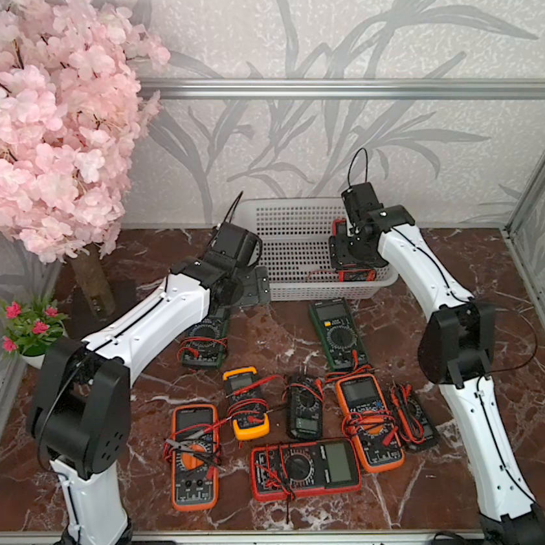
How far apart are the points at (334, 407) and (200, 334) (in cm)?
30.7
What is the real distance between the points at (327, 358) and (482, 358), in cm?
33.9
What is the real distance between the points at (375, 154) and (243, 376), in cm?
59.4
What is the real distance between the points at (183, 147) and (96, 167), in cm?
52.0
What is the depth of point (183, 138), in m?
1.077
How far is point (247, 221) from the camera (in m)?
1.144
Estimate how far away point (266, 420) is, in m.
0.863
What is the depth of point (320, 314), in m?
1.043
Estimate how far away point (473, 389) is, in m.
0.695
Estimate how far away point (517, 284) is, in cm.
113.4
